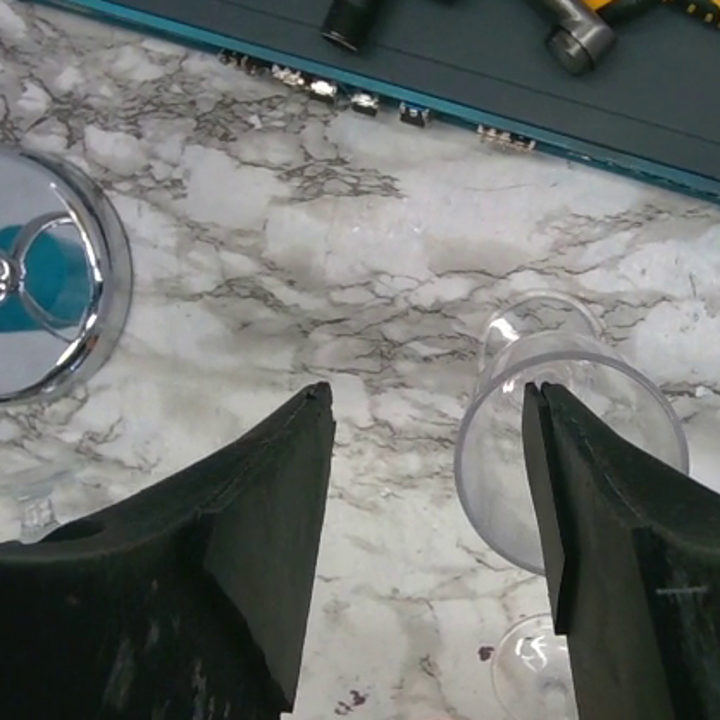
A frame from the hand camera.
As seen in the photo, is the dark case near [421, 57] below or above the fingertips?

above

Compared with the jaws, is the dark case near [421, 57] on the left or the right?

left

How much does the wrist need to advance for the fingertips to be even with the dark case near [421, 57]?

214 millimeters

